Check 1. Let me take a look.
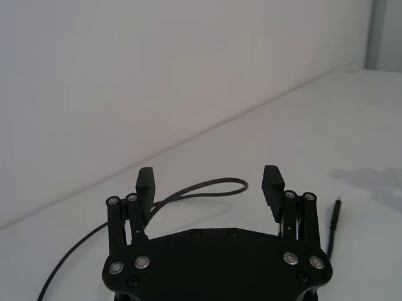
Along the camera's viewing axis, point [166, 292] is 9.0 cm out.
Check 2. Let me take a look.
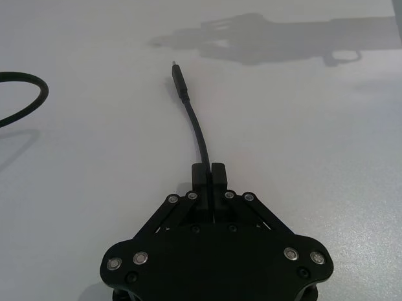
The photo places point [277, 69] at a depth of 21.5 cm.
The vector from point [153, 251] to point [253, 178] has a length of 8.3 cm.
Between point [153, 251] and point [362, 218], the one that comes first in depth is point [153, 251].
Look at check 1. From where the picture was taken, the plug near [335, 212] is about 28.5 cm away.
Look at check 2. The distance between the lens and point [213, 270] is 9.2 cm.
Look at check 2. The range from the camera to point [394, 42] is 23.3 cm.
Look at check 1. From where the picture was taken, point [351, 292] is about 21.6 cm away.
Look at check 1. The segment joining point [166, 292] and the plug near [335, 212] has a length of 25.6 cm.
